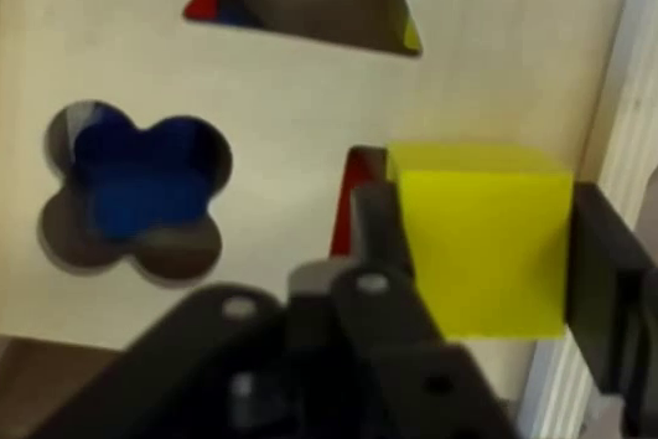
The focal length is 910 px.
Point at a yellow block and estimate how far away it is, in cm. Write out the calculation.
Position in the image: (486, 251)
Edges: (407, 241), (568, 245)
Size in the image = sqrt((568 - 407)**2 + (245 - 241)**2) = 161 px
Actual size ~ 2.7 cm
Depth = focal length * actual size / size in the image = 910 * 2.7 / 161 = 15.3 cm
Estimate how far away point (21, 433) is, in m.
0.201
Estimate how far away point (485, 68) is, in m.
0.181
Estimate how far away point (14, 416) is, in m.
0.203
